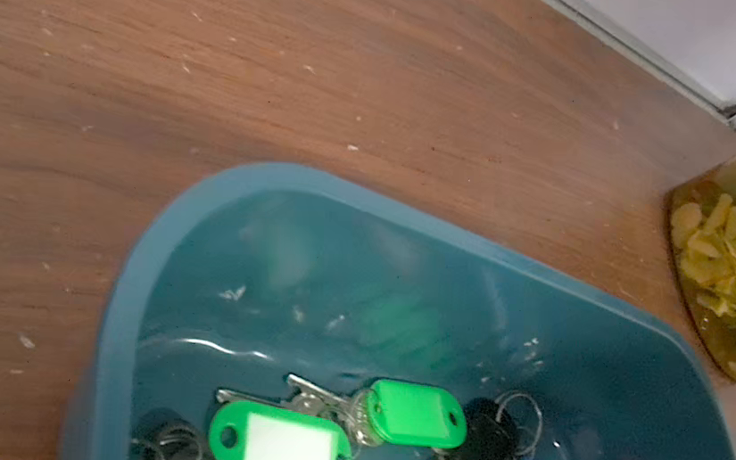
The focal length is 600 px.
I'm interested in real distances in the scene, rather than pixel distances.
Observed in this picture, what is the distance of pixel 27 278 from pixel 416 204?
173 mm

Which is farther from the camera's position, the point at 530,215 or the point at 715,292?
the point at 715,292

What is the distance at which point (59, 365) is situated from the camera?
0.143 m

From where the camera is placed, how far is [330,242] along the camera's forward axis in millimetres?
155

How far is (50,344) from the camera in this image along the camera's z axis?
0.144 metres

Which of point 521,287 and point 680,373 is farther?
point 680,373

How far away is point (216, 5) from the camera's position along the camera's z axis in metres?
0.238

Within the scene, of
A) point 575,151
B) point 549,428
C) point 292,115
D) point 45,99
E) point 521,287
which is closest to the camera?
point 45,99

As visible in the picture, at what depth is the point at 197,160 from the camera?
0.203 metres

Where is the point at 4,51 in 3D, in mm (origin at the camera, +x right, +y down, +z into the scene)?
(-103, -47, 169)

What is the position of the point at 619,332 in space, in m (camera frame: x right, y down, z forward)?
(0.091, 0.038, 0.239)

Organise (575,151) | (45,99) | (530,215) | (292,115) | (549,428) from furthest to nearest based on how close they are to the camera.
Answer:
1. (575,151)
2. (530,215)
3. (549,428)
4. (292,115)
5. (45,99)

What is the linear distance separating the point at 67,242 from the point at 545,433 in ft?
0.717

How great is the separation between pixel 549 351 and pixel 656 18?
1.229 feet

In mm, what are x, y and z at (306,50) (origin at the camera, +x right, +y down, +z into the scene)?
(-27, -65, 266)

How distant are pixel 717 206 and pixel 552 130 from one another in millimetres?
135

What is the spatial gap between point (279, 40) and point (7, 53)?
0.361ft

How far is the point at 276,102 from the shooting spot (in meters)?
0.241

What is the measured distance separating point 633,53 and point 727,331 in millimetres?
221

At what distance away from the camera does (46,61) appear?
0.178 meters

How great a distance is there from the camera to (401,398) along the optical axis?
216 mm

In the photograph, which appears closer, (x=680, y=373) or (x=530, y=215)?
(x=680, y=373)

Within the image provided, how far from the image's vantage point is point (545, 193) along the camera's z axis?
36.8cm
